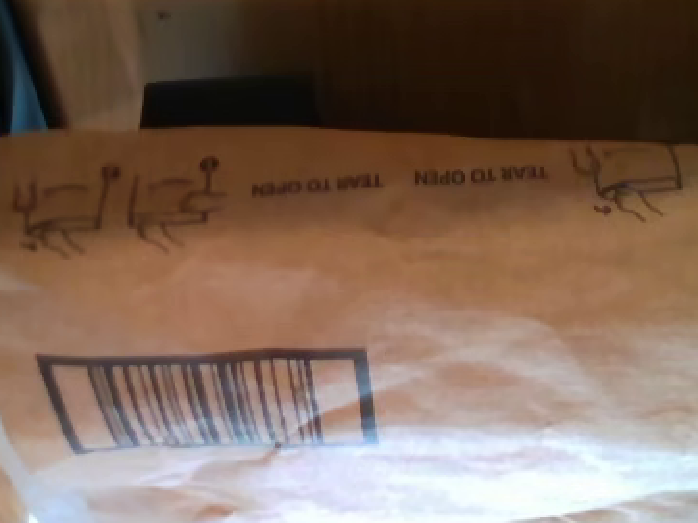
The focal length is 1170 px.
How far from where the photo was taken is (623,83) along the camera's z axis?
0.328 m

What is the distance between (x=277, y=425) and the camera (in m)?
0.276

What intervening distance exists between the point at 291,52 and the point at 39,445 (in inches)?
4.91

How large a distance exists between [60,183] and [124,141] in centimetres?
1.7

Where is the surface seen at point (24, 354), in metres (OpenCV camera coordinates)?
(-0.074, 0.021, 0.264)

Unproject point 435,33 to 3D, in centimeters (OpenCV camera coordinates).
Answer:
(2.4, -6.2, 31.7)

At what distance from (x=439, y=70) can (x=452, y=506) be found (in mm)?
121

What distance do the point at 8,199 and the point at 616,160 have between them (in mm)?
128

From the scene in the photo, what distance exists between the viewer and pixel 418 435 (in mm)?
280

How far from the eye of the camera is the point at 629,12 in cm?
31.0

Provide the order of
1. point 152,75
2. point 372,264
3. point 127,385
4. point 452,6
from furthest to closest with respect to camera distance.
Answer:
point 152,75
point 452,6
point 127,385
point 372,264

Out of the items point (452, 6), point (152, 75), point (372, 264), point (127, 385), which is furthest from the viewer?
point (152, 75)

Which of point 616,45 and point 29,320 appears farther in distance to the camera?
point 616,45

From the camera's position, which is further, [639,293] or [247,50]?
[247,50]

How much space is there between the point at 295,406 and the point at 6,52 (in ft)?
0.431

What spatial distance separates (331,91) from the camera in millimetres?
334

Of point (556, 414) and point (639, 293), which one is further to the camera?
point (556, 414)

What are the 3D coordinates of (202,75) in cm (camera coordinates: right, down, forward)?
(-4.2, -5.3, 33.1)

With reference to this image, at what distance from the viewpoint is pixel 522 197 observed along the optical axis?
0.788 feet

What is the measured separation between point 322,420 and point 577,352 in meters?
0.061

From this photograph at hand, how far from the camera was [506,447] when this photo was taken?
11.23 inches

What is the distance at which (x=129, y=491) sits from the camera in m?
0.327

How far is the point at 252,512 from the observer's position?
1.095ft
